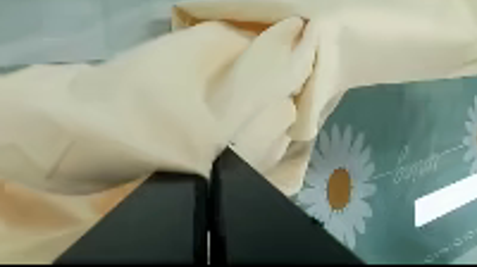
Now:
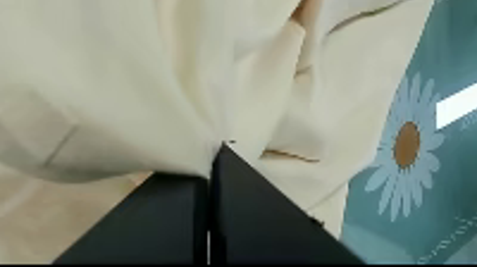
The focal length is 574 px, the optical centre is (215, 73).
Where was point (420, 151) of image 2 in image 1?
[353, 196]
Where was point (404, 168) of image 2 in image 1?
[337, 209]
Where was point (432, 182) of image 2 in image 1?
[365, 228]
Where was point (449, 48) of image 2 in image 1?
[379, 108]
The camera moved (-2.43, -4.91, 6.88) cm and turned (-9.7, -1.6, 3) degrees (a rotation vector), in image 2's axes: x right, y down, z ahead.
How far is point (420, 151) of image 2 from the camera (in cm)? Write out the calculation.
Same point in image 1: (353, 196)
Lens distortion: small
With the camera's turn undone = (353, 196) rotated by (9.7, 1.6, -3) degrees = (371, 90)
Shift in y = 90 - 151 = -61 px
Pixels from centre = 90 - 73 = 17 px
Depth = (focal length * move down - pixels from centre * move ahead) / shift = (574 * (-4.91) - 17 * 6.88) / (-61) = (-2818.34 - 116.96) / (-61) = -2935.3 / (-61) = 48.1 cm
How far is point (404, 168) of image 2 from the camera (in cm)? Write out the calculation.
Same point in image 1: (337, 209)
Lens distortion: small
With the camera's turn undone = (337, 209) rotated by (9.7, 1.6, -3) degrees = (355, 103)
Shift in y = 103 - 168 = -65 px
Pixels from centre = 103 - 73 = 30 px
Depth = (focal length * move down - pixels from centre * move ahead) / shift = (574 * (-4.91) - 30 * 6.88) / (-65) = (-2818.34 - 206.4) / (-65) = -3024.74 / (-65) = 46.5 cm
